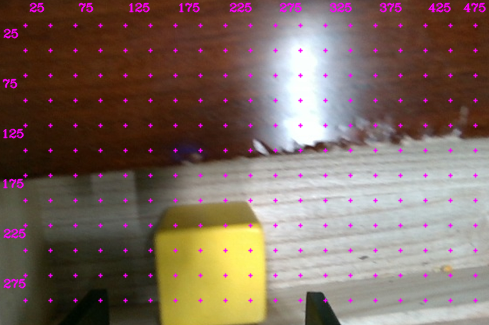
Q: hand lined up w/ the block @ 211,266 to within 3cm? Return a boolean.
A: true
